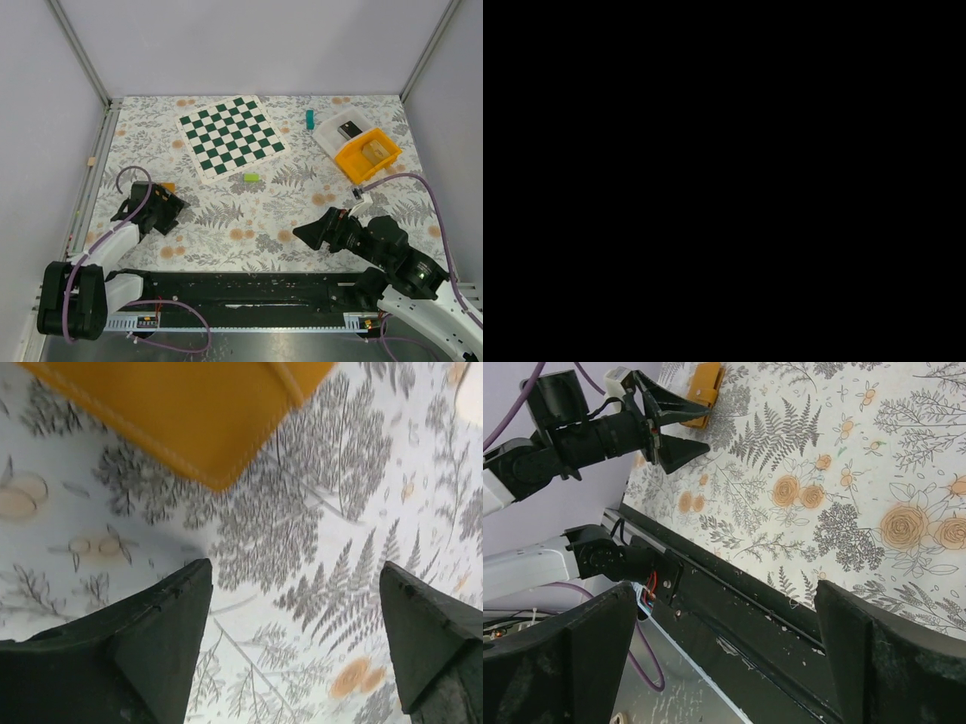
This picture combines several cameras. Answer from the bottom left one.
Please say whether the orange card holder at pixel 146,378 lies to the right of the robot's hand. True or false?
false

